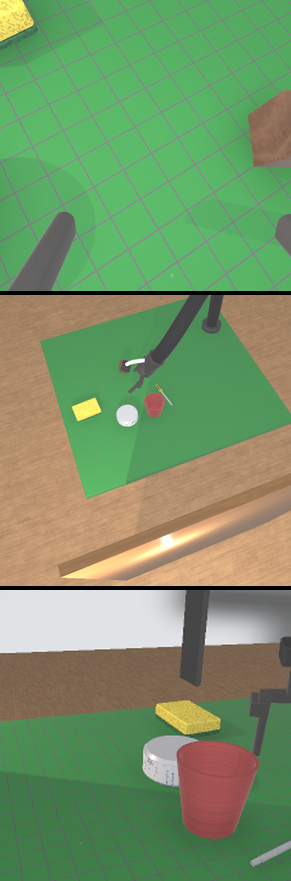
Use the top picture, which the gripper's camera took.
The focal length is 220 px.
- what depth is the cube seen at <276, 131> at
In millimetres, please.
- 133 millimetres
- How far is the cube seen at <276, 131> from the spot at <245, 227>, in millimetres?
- 65 millimetres
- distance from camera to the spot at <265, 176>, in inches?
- 6 inches
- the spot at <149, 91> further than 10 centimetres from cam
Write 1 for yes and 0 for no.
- 1
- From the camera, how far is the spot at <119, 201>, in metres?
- 0.14 metres
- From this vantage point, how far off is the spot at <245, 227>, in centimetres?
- 14 centimetres
